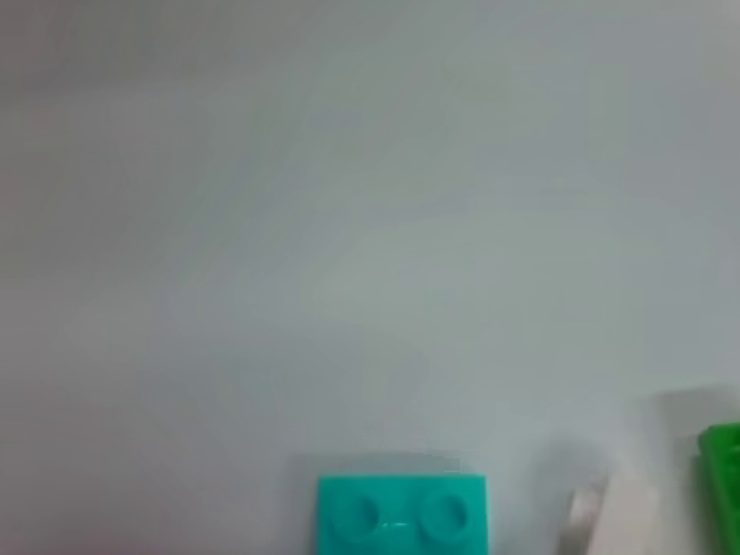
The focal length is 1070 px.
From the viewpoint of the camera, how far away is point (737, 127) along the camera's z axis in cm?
23.1

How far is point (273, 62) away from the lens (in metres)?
0.24

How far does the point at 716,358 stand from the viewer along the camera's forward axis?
0.22 m

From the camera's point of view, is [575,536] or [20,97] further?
[20,97]

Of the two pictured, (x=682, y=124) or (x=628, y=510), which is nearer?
(x=628, y=510)

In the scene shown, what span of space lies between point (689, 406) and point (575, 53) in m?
0.08

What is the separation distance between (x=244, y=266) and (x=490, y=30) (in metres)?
0.08

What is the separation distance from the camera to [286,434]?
0.21 metres

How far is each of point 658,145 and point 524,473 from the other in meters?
0.08

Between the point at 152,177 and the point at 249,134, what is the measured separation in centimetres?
2.3

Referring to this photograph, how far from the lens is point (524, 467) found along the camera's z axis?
0.694ft

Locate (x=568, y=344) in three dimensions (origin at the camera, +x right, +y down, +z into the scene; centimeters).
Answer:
(4.0, 1.4, 21.8)

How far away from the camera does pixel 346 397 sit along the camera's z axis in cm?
21.7

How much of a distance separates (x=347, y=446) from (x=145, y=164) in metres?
0.08

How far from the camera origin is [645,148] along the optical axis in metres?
0.23

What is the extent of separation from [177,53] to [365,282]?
0.07 metres

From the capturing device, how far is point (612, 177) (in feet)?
0.75

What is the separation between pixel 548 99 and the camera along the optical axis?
9.26 inches

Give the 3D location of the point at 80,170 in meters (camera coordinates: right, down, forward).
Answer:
(-0.064, -0.024, 0.236)

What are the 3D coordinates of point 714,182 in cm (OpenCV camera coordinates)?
(7.2, -2.0, 22.8)

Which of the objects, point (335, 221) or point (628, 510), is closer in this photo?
point (628, 510)
